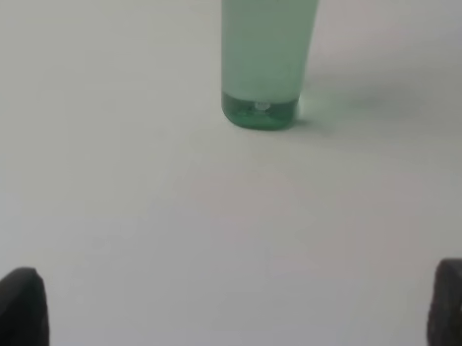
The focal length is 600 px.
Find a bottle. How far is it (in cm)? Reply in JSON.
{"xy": [269, 39], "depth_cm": 38.5}
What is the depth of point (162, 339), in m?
0.361
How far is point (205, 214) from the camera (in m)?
0.415
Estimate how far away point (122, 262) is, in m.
0.392
